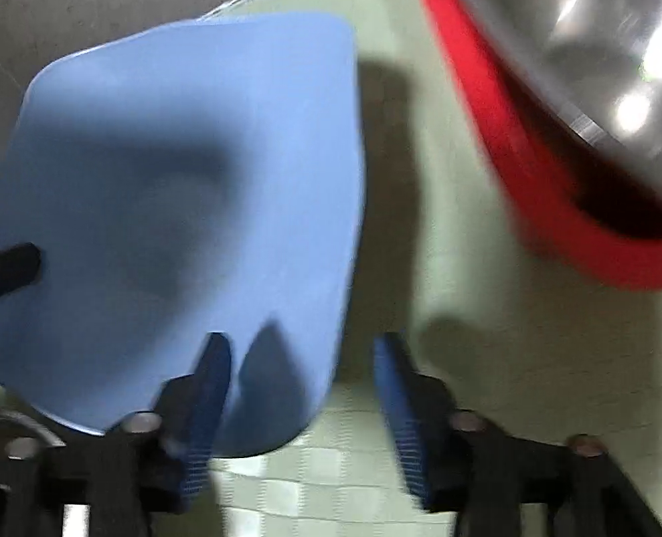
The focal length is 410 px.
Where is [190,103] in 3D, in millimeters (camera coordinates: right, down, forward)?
(-63, -73, 170)

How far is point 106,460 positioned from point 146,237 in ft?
0.431

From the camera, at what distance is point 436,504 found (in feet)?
0.228

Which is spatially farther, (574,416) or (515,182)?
(574,416)

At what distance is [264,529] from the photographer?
138mm

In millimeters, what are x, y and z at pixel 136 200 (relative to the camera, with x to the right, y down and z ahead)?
(-92, -31, 182)

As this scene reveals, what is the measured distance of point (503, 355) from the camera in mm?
153

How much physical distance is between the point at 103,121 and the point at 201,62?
0.055m

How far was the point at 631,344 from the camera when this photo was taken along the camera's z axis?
0.480ft

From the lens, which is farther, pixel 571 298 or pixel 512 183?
pixel 571 298

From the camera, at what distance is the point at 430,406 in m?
0.088

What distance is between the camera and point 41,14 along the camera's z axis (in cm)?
69.5

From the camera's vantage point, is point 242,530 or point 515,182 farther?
point 242,530

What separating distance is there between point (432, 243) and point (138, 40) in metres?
0.158

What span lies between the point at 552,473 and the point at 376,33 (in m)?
0.222

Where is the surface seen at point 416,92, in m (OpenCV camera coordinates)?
(0.044, -0.087, 0.192)

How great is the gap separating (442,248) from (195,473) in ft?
0.424

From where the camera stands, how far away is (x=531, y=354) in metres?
0.152

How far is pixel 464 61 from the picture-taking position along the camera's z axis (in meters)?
0.102

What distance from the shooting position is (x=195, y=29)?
0.506ft

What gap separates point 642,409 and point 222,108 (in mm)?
229
